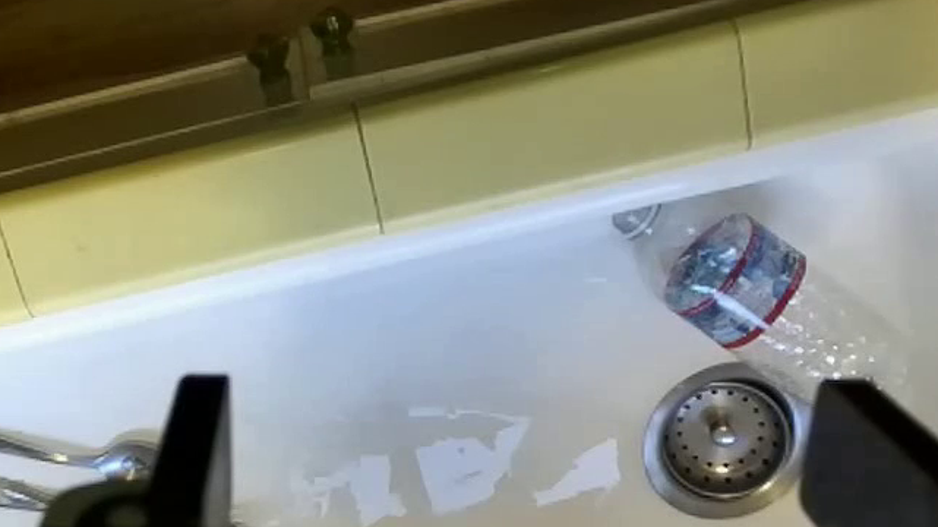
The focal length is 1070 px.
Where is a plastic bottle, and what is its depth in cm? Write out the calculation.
Location: (735, 281)
Endpoints: (727, 347), (796, 251)
Apparent span = √((796 − 727)² + (347 − 251)²) = 118 px
Actual span ≈ 6.7 cm
Distance from the camera = focal length × actual span / apparent span = 1070 × 6.7 / 118 = 60.8 cm
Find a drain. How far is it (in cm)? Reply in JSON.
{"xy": [722, 442], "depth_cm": 70.8}
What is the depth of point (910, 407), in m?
0.676
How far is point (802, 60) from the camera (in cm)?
43.9
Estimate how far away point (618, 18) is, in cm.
48.8
